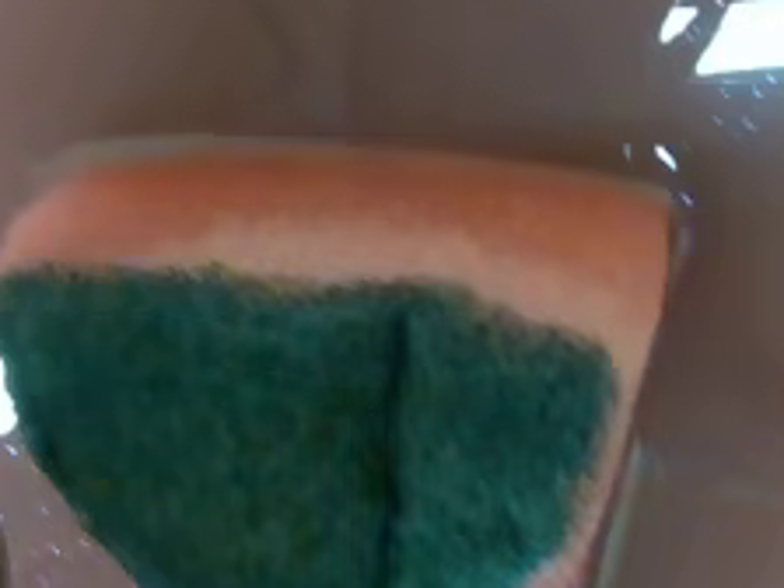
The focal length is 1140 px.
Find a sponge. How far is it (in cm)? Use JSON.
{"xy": [323, 334], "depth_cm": 7.8}
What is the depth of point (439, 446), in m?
0.08
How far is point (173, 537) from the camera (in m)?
0.08
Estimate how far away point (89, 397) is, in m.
0.08
